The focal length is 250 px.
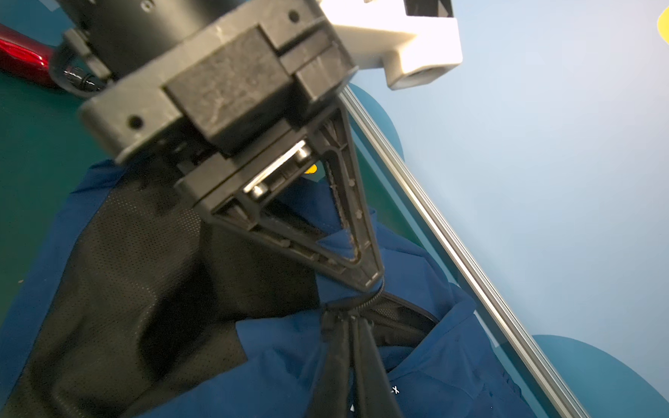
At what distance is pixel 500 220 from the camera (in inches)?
19.24

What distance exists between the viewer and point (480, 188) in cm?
51.0

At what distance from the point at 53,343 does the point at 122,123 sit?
9.85 inches

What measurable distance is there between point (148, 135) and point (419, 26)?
11.1 cm

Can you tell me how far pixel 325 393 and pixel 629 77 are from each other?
56.2 centimetres

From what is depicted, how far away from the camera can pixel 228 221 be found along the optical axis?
9.4cm

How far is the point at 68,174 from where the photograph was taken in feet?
1.02

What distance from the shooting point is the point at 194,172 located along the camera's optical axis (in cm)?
8.6

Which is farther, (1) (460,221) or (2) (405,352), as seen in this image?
(1) (460,221)

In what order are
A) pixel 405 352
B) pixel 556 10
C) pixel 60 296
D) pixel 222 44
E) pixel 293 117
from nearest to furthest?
pixel 222 44, pixel 293 117, pixel 60 296, pixel 405 352, pixel 556 10

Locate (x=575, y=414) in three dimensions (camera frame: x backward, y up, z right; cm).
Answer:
(-41.3, -30.9, 38.7)

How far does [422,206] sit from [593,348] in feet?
1.15

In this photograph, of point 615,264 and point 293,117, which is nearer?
point 293,117

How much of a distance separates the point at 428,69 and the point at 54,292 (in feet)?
1.05

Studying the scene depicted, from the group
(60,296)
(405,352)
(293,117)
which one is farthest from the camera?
(405,352)

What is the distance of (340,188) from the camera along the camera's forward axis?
113mm

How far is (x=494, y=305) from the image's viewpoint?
1.612 feet

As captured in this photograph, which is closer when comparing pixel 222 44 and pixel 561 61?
pixel 222 44

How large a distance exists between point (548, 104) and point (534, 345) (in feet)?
1.32

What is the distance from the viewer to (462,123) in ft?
1.72

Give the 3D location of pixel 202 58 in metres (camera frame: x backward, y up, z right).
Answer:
(-0.063, 0.036, -0.033)

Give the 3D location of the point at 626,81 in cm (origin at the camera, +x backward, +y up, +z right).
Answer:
(-34.4, 17.7, 43.3)

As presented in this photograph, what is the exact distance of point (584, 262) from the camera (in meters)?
0.40
